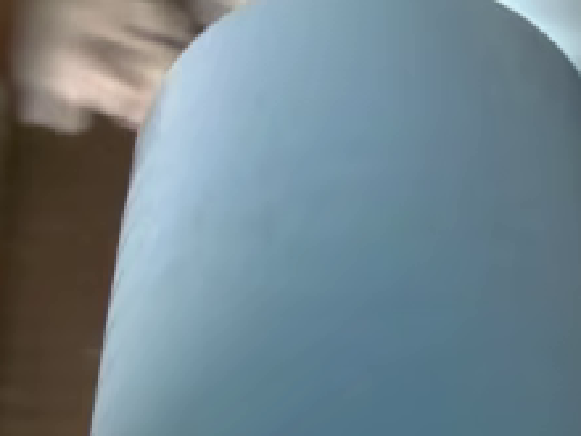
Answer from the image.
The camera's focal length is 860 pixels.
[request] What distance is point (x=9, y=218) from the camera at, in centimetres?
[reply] ~55.7 cm
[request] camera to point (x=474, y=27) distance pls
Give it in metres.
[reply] ~0.102 m
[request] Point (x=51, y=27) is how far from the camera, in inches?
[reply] ~21.2 in
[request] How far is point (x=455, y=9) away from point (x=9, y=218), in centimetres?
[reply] ~49.6 cm
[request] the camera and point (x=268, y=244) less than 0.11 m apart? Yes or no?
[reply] yes
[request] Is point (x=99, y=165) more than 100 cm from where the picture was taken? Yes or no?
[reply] no
